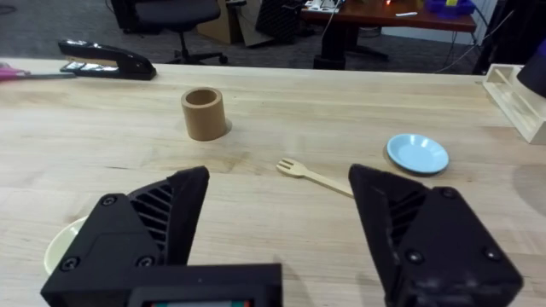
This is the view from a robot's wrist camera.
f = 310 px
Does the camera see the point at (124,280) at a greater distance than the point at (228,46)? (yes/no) No
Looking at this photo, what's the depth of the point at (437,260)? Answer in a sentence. Measured from the camera, the point at (437,260) is 4.2 inches away.
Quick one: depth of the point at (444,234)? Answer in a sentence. Looking through the camera, the point at (444,234) is about 4.6 inches away.
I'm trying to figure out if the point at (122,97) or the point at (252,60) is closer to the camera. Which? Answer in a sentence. In this photo, of the point at (122,97) and the point at (252,60), the one closer to the camera is the point at (122,97).
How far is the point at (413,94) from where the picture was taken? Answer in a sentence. The point at (413,94) appears at a camera distance of 22.5 inches.
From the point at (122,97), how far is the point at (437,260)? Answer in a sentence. The direct distance between the point at (122,97) and the point at (437,260) works out to 22.5 inches.
